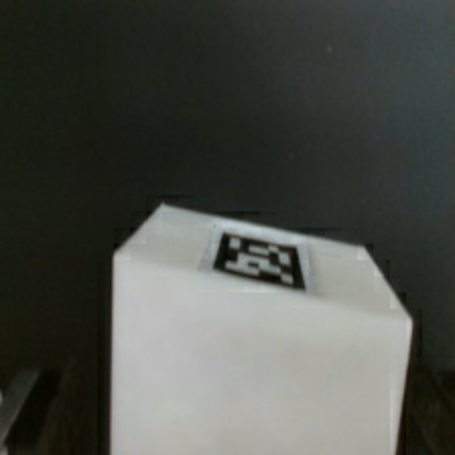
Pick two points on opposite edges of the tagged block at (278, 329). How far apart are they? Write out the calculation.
True size: about 6.0 cm
Edges: (112, 329), (411, 329)
Size in the image = 411 - 112 = 299 px
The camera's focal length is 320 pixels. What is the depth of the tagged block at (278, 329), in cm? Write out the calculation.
Distance = focal length * true size / size in the image = 320 * 6.0 / 299 = 6.4 cm
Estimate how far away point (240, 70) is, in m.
0.088
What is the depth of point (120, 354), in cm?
6.9
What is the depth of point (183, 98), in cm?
9.0
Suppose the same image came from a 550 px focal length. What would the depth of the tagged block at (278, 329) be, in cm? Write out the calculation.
Distance = focal length * true size / size in the image = 550 * 6.0 / 299 = 11.0 cm
